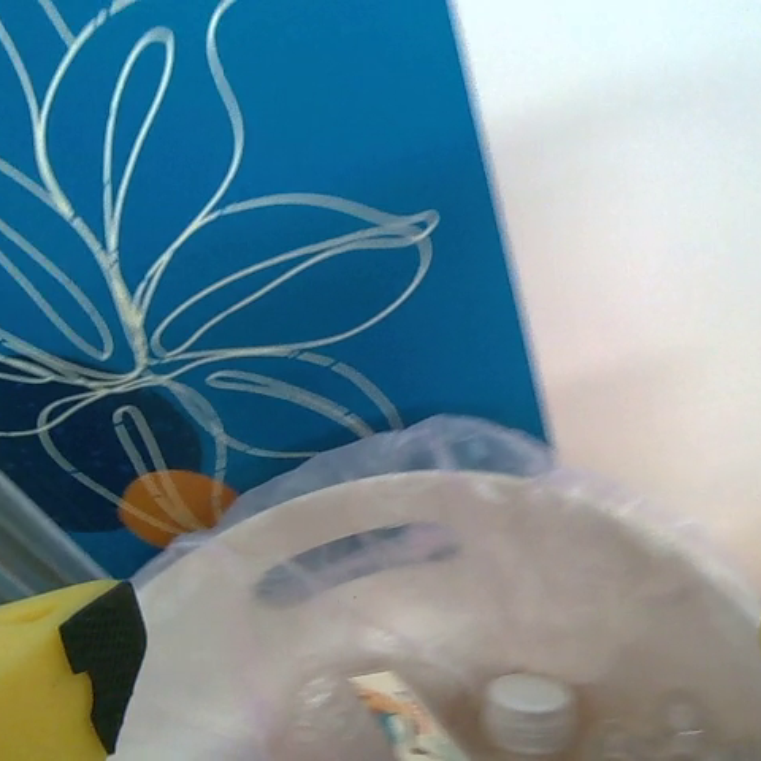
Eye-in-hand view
Lining the jaws up with the white cap requires a translation of one inch to the right and seven inches down.
The fingertips would draw even with the white cap after a forward move of four inches.
